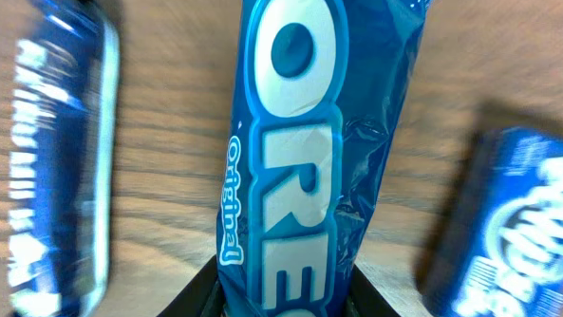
- pixel x=57, y=221 depth estimate: 12.2 cm
- pixel x=0, y=314 depth estimate: 15.2 cm
- pixel x=134, y=273 depth estimate: 14.5 cm
